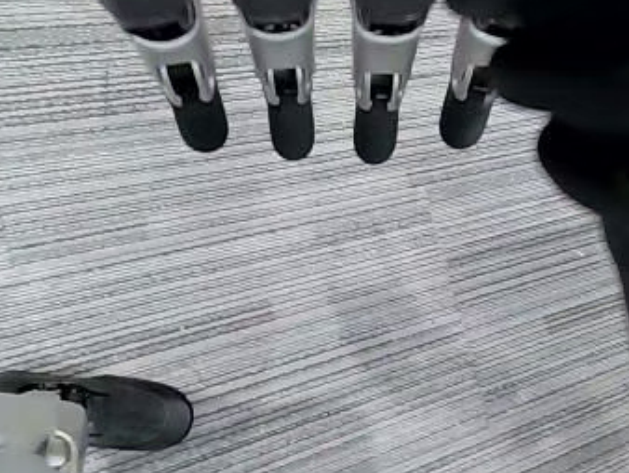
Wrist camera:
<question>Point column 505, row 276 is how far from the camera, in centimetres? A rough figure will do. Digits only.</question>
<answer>72</answer>
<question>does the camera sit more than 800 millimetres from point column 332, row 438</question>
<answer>nope</answer>
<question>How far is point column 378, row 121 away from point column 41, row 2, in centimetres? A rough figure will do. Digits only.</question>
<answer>58</answer>
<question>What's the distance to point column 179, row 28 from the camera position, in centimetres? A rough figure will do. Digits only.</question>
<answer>13</answer>
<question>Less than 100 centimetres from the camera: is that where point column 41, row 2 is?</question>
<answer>yep</answer>
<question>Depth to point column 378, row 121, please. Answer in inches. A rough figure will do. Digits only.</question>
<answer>7</answer>
